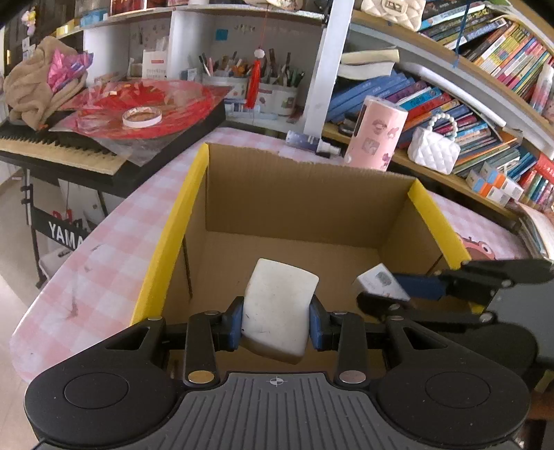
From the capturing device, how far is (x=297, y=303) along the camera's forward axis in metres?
0.13

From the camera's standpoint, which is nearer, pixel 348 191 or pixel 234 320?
pixel 234 320

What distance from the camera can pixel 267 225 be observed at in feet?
1.03

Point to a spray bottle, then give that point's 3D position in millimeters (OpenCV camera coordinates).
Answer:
[311,141], at (71, -207, 518)

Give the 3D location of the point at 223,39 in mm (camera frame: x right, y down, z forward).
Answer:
(-183, -664, 656)

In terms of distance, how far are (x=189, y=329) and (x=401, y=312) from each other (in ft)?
0.40

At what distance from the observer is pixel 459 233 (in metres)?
0.43

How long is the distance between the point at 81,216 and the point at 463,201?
1.50 m

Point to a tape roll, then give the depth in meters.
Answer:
[141,115], 0.414 meters

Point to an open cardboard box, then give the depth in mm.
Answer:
(304,194), 284 mm

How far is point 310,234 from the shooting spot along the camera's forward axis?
1.067 ft

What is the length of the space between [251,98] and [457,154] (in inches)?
20.00

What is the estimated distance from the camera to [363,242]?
13.04 inches

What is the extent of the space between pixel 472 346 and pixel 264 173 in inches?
9.29

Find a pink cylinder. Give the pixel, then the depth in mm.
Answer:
(377,133), 394 mm

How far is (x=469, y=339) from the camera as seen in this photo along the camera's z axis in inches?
3.62

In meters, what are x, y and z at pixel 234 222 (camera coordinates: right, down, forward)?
(-0.052, -0.020, 0.306)

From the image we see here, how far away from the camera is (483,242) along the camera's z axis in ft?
1.43

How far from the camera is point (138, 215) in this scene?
0.31 m

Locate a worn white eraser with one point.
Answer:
(280,304)

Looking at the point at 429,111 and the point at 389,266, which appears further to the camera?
the point at 429,111

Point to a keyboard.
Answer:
(58, 152)

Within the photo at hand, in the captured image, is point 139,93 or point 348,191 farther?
point 139,93
